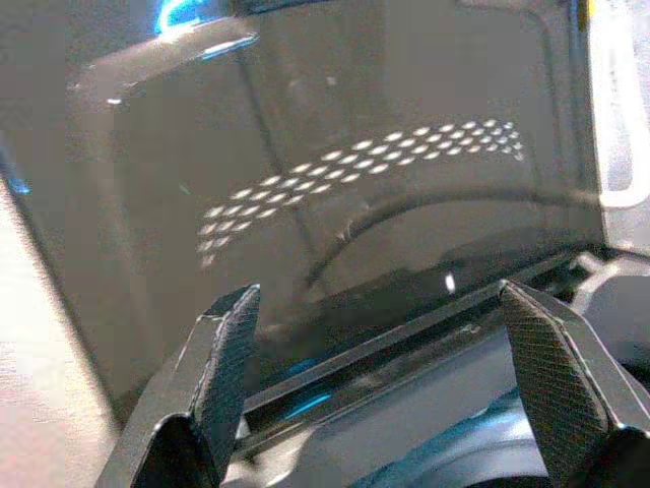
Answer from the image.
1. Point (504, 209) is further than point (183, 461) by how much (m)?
Looks like 0.271 meters.
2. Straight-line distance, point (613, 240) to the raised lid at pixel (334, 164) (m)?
Roughly 0.279 meters.
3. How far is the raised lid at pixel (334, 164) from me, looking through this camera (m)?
Estimated at 0.277 meters.
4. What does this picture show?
A close view of a large, shiny grey panel with rows of bright spots across it, with two dark gripper fingers at the bottom.
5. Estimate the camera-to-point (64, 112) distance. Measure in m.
0.215 meters or so.
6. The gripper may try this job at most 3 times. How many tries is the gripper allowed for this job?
The gripper is allowed at most 3 tries.
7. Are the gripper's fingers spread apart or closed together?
Spread apart.
